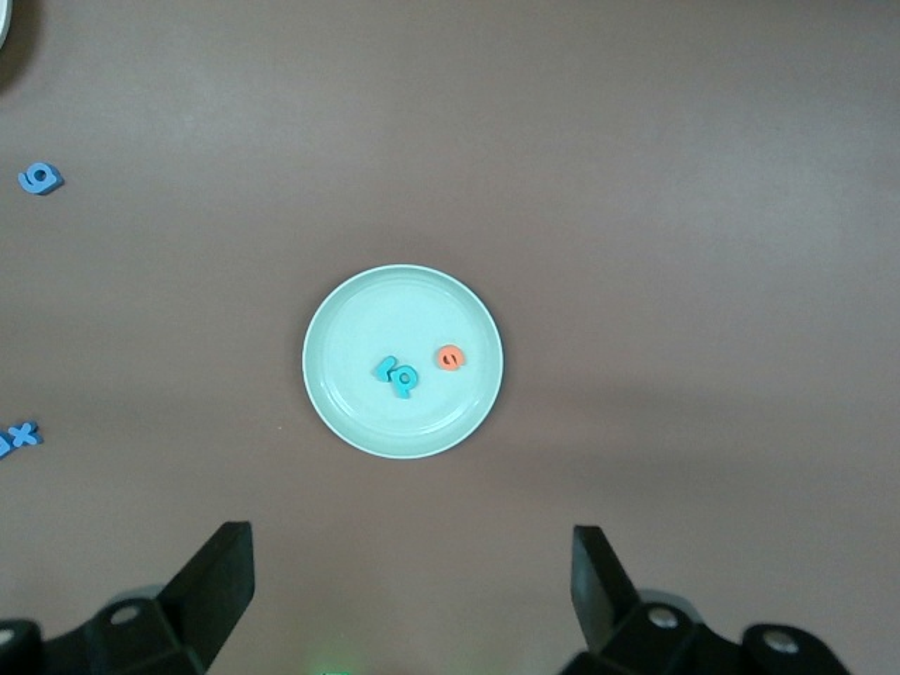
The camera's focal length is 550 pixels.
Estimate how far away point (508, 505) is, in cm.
59.7
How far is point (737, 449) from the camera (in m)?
0.592
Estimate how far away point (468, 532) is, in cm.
60.2
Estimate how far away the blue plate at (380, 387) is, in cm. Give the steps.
True span ~ 19.8 cm
Opposite edges: (303, 361), (502, 361)
Span in pixels = 502 - 303 = 199 px
Depth = focal length * true span / span in pixels = 550 * 19.8 / 199 = 54.7 cm
